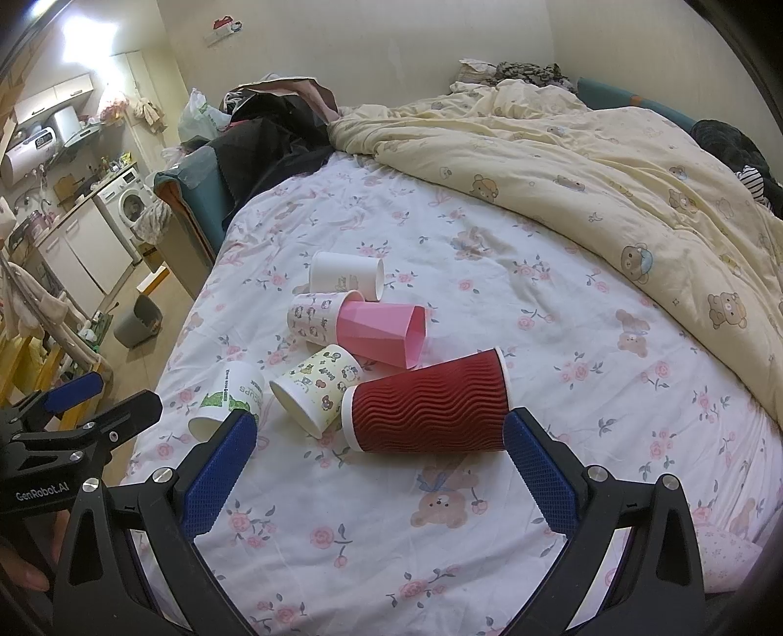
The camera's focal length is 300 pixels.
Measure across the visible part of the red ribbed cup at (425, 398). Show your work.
Physical size ≈ 6.5 cm
Edge pixels: (424, 368), (428, 452)
Size in pixels = √((428 − 424)² + (452 − 368)²) = 84 px
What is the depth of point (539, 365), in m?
0.28
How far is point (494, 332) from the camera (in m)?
0.32
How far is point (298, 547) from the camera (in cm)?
20.1
